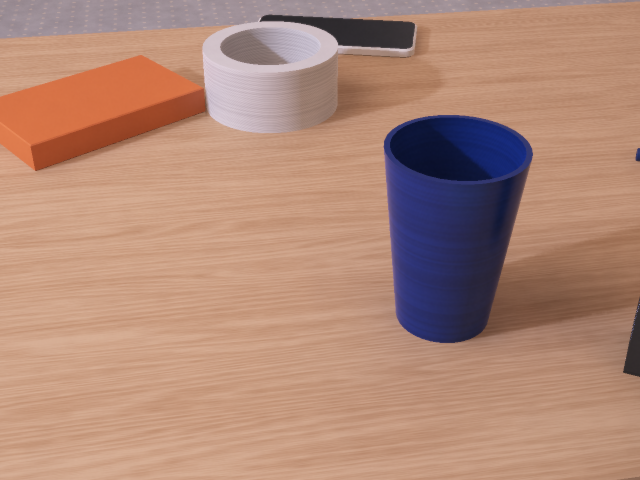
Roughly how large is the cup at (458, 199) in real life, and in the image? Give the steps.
True size: about 11.7 cm
Edges: (458, 115), (458, 341)
Apparent size = 341 - 115 = 226 px
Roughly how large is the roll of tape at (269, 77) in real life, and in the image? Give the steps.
True size: about 9.9 cm
Edges: (204, 77), (337, 77)
Apparent size = 337 - 204 = 133 px
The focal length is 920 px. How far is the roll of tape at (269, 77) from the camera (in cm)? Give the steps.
Depth = focal length * true size / apparent size = 920 * 9.9 / 133 = 68.5 cm
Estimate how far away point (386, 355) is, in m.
0.47
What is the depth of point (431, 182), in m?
0.42
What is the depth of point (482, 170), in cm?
48.2
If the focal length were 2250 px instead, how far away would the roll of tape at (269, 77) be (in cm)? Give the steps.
Depth = focal length * true size / apparent size = 2250 * 9.9 / 133 = 167.5 cm
